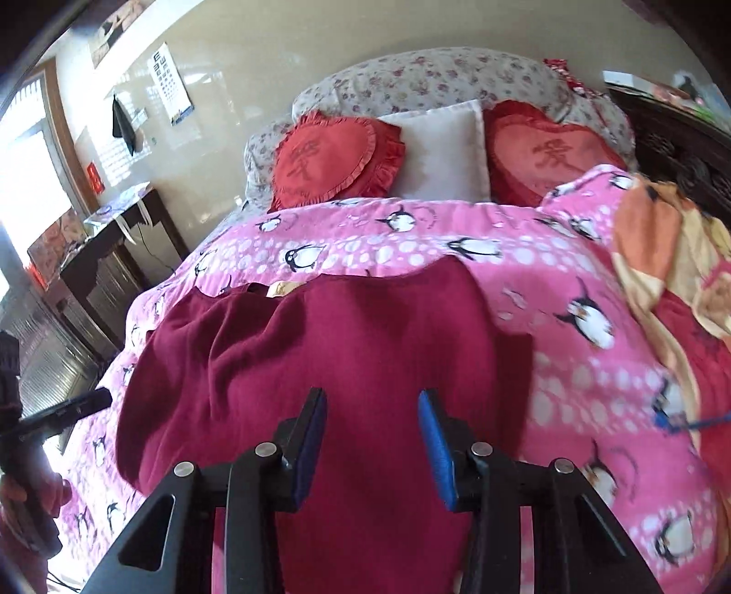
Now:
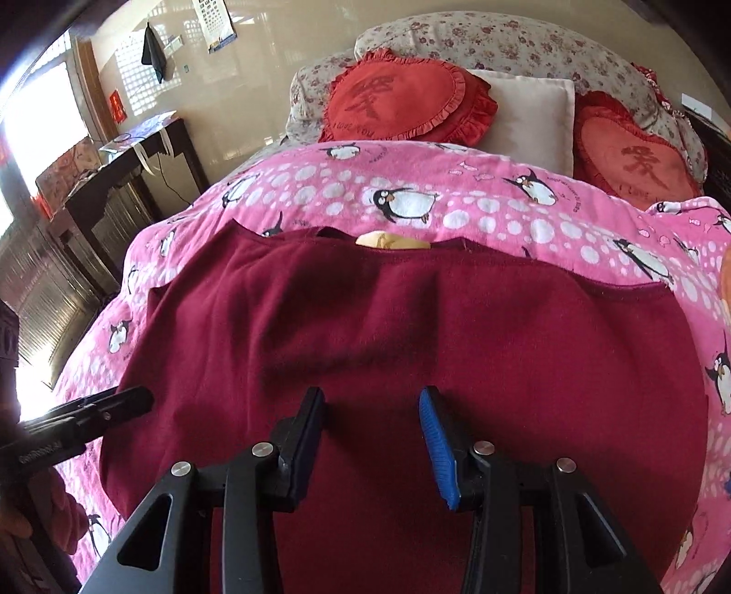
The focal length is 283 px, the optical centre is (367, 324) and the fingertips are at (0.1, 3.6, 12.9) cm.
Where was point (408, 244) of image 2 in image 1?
[293, 285]
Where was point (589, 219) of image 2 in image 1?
[440, 231]
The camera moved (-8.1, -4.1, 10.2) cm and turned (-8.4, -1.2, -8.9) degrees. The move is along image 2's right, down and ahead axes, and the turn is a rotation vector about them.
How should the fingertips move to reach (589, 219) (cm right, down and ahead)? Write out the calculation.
Same point in image 1: (440, 231)
Lens distortion: too large to triangulate
Estimated depth ≈ 16.7 cm
Right of the camera ≈ 18.3 cm
Down from the camera ≈ -8.7 cm
From the fingertips = (right, down, depth) - fingertips = (18.3, -8.7, 16.7) - (0.1, 3.6, 12.9) = (18.2, -12.3, 3.8) cm
Between the fingers? no
